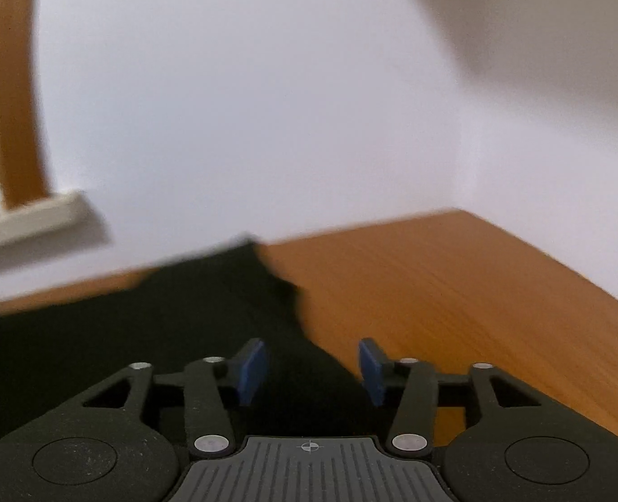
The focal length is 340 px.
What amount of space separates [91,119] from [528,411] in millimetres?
434

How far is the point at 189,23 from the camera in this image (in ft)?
1.043

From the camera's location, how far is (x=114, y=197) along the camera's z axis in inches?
14.11

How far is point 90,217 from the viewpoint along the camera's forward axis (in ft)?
1.167

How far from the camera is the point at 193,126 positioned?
14.76 inches

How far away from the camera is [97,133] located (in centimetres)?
31.8

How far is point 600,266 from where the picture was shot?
0.400 m

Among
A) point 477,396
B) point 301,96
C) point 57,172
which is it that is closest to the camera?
point 477,396

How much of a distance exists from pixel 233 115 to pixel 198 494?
0.423m

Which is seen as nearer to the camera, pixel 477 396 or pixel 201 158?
pixel 477 396

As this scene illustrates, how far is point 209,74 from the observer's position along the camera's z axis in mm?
360

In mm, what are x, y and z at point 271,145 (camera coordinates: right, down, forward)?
(-51, -145, 446)

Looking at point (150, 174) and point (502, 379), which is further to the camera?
point (150, 174)

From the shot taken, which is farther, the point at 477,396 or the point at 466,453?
the point at 477,396

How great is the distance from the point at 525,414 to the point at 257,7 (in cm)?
47.9

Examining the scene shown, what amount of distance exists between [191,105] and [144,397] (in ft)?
1.234

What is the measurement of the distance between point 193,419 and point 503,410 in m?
0.070

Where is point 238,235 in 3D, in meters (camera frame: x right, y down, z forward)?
(-0.098, -0.022, 0.464)

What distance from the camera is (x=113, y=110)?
31.6cm

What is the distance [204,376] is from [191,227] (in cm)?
36.4

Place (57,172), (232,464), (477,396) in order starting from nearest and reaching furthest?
(232,464)
(477,396)
(57,172)

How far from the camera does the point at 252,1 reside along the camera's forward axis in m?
0.346

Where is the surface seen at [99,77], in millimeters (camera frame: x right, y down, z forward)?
(-236, -201, 291)
